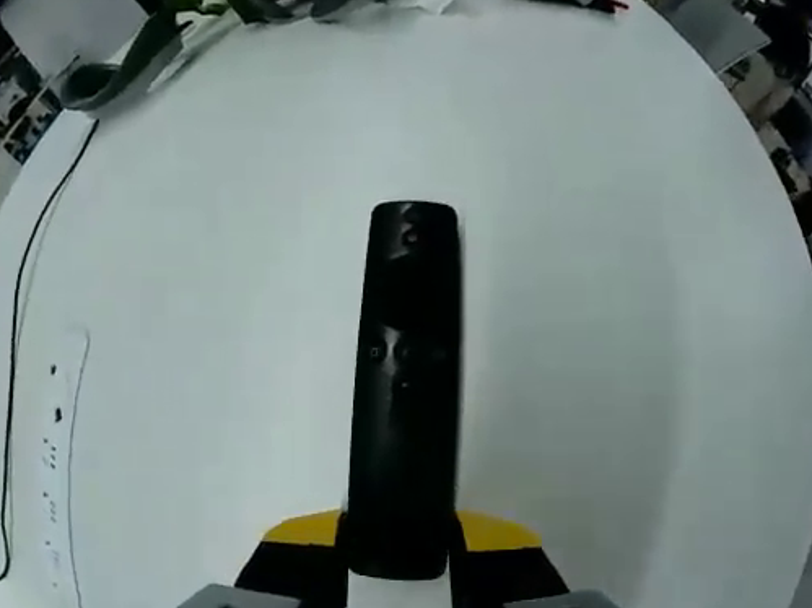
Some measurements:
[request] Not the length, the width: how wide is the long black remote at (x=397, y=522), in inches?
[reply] 1.4 inches
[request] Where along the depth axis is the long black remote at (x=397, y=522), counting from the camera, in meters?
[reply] 0.100 meters
